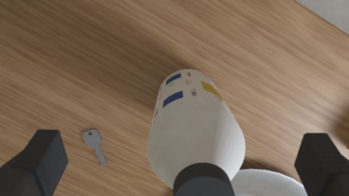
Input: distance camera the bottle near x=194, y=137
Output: about 0.156 m
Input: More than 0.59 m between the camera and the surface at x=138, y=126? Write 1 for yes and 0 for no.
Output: 0
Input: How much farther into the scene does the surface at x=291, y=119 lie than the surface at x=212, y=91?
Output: about 0.090 m
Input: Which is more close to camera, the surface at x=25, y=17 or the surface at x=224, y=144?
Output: the surface at x=224, y=144
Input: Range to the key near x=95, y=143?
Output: about 0.319 m
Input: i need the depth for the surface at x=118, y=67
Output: about 0.297 m
